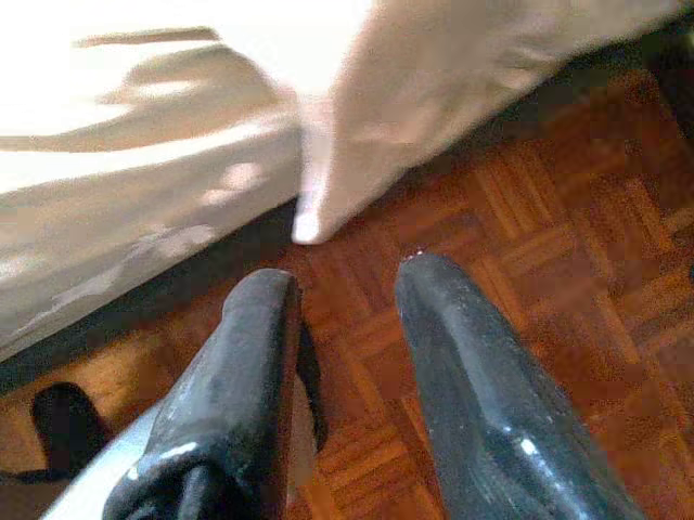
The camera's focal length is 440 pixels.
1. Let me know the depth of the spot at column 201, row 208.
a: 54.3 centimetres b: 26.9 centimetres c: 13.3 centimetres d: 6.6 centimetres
b
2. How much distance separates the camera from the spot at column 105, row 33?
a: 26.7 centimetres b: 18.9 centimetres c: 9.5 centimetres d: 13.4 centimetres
b
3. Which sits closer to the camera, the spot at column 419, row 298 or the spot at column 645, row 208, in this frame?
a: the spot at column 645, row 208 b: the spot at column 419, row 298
b
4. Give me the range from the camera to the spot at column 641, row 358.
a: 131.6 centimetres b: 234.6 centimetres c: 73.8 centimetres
c
